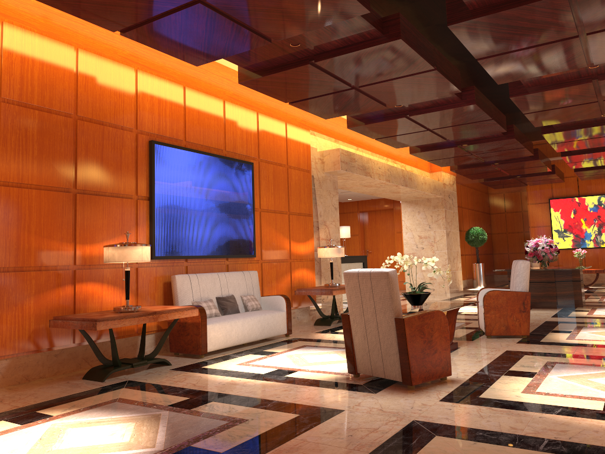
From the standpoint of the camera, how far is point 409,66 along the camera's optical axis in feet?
20.2

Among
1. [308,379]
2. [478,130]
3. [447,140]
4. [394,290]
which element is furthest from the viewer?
[447,140]

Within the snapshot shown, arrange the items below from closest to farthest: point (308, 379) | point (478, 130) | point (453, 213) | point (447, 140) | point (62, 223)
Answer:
point (308, 379) < point (62, 223) < point (478, 130) < point (447, 140) < point (453, 213)

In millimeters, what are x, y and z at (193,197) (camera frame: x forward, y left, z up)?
(6910, 1439, 117)

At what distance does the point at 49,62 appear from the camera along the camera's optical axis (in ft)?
17.7

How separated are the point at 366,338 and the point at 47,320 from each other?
3.12 meters

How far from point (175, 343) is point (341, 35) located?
3901 mm

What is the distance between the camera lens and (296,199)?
29.9ft

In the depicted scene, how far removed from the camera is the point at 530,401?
12.2ft

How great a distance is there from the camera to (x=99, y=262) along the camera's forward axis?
18.7 ft

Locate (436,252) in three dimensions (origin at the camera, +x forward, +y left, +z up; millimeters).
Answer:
(15052, -3848, -1341)

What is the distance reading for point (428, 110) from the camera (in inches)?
323

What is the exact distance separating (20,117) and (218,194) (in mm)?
2830

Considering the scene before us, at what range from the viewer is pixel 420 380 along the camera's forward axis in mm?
4164

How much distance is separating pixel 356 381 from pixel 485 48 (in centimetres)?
377

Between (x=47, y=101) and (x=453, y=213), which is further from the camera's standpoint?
(x=453, y=213)

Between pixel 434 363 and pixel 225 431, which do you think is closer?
pixel 225 431

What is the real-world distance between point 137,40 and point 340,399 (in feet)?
12.7

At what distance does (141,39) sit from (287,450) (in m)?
4.06

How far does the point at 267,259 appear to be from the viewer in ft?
27.0

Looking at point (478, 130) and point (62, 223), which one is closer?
point (62, 223)

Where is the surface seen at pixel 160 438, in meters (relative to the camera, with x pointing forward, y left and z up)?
(3.20, 0.87, -1.42)

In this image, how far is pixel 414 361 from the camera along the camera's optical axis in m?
4.15
